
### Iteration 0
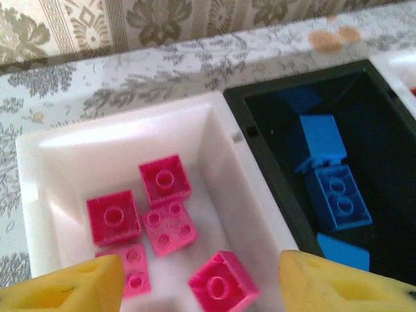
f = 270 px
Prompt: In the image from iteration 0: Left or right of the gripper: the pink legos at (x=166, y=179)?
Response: left

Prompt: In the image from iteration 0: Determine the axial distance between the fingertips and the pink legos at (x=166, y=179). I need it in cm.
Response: 10.8 cm


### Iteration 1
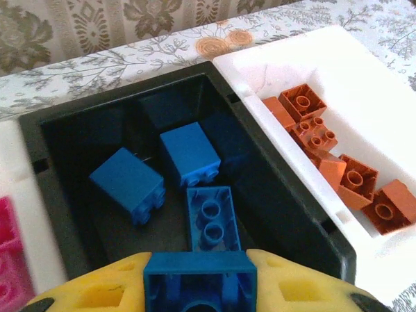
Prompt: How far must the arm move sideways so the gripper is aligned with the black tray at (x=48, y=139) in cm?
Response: 7.9 cm left

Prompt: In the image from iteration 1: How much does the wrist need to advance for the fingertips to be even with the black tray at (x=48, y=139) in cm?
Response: 6.3 cm

